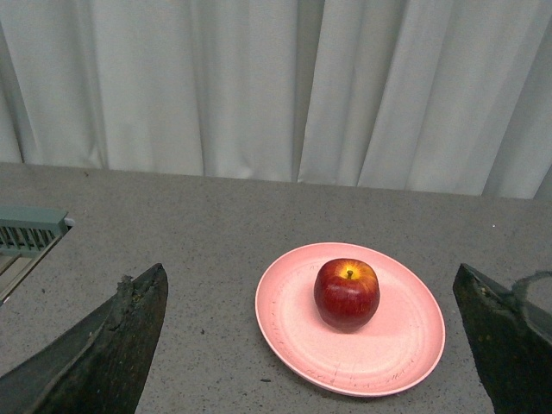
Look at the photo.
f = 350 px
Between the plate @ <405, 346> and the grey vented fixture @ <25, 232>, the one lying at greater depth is the grey vented fixture.
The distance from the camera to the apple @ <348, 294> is 378 millimetres.
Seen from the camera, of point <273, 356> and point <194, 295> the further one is point <194, 295>.
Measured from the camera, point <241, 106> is 652 millimetres away.
